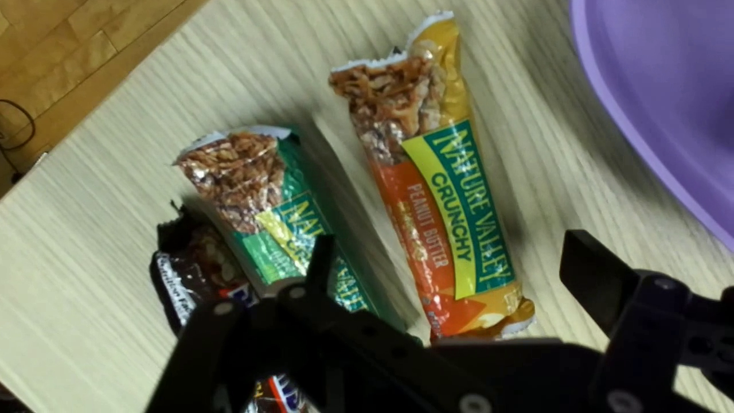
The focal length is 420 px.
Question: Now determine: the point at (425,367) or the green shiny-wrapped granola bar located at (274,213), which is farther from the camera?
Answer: the green shiny-wrapped granola bar located at (274,213)

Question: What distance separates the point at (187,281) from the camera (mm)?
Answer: about 173 millimetres

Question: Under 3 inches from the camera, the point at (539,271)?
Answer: no

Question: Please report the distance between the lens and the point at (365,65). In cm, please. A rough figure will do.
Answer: about 14 centimetres

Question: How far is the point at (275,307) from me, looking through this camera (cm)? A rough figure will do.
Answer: about 11 centimetres

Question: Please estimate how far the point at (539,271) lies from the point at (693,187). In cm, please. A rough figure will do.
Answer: about 6 centimetres

